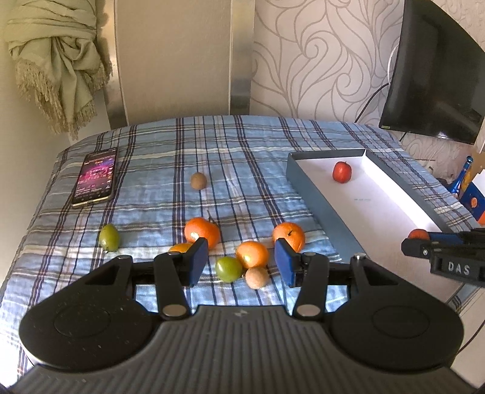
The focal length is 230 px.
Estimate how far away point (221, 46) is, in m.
0.47
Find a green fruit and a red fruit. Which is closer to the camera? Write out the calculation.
Green fruit: pixel (109, 237), depth ≈ 22.6 cm
Red fruit: pixel (342, 171), depth ≈ 34.0 cm
Comparison: 22.6 < 34.0
Closer to the camera: green fruit
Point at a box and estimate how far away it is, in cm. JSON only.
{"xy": [315, 200], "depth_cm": 27.9}
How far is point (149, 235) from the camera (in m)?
0.26
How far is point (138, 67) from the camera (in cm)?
45.9
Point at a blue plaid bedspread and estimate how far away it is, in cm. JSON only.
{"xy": [242, 158], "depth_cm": 39.9}
